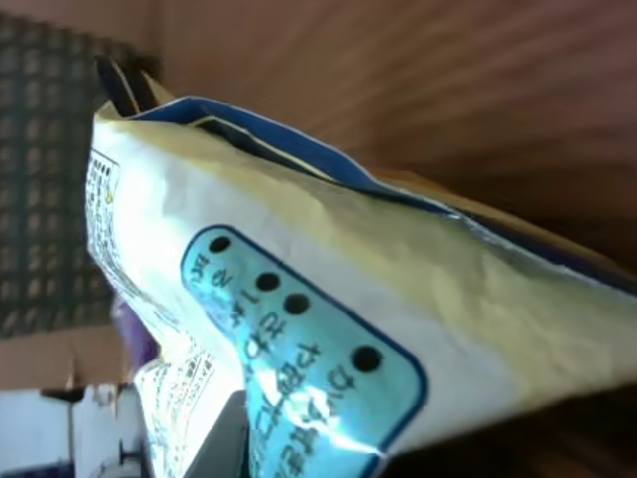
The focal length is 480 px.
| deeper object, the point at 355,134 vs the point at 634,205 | the point at 355,134 |
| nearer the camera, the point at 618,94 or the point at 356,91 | the point at 618,94 |
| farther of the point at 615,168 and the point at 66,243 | the point at 66,243 |
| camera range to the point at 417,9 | 5 inches |
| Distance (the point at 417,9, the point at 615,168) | 3 inches |
